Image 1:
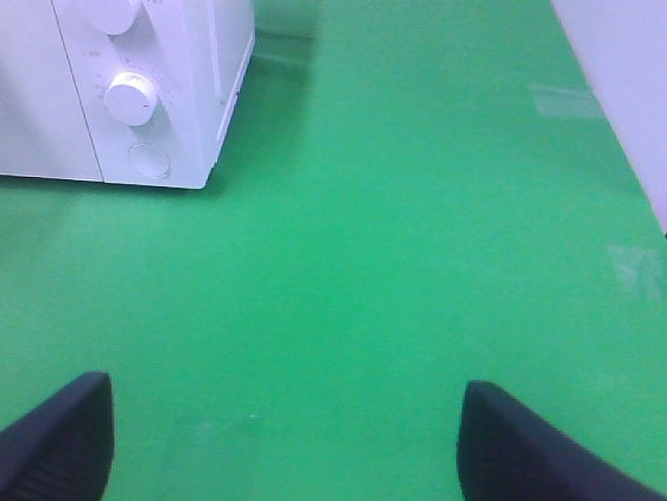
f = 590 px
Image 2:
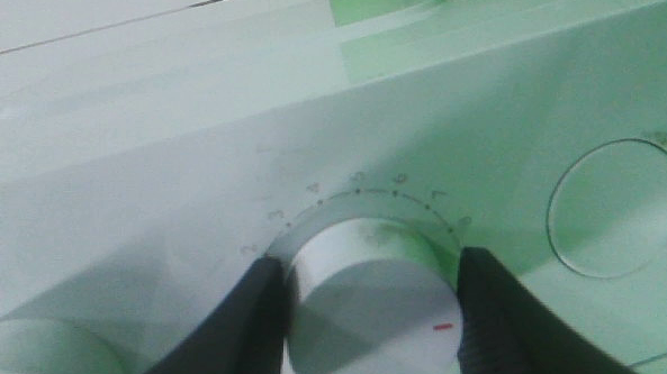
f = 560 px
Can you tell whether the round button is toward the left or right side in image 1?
Left
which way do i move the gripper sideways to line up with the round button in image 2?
Right
